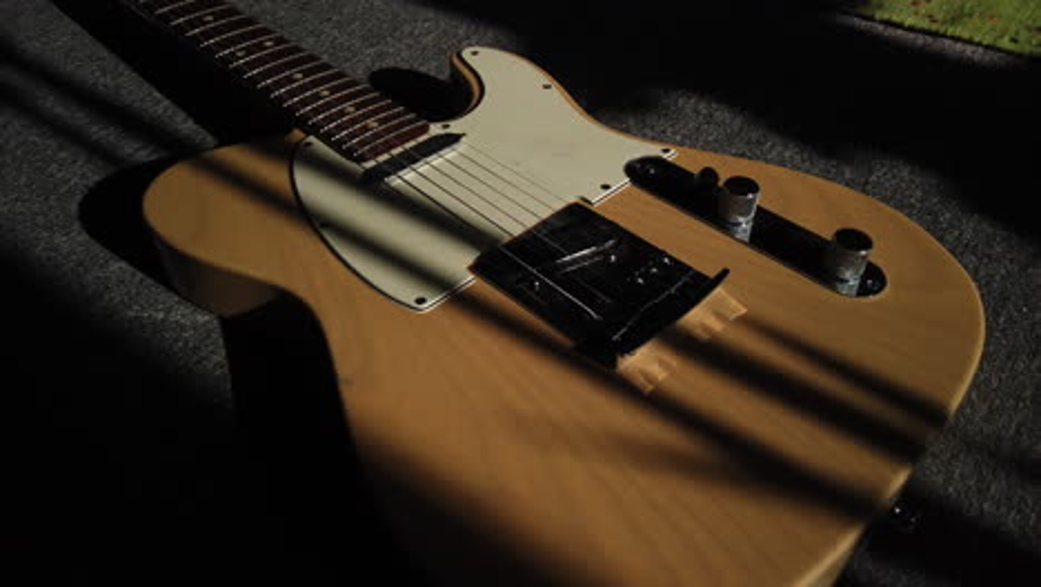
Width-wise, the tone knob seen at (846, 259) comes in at 17 millimetres.
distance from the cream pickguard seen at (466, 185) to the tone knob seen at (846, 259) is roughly 169 millimetres
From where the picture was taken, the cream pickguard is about 470 millimetres away.
